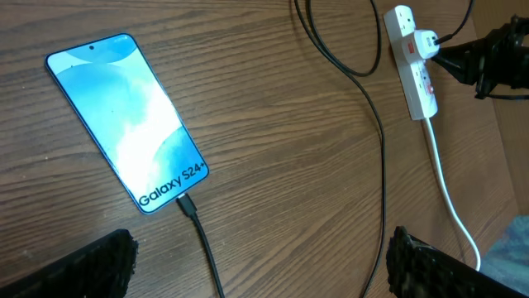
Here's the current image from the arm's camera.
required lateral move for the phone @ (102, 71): left
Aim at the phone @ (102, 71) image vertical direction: up
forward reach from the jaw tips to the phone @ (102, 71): 17.1 centimeters
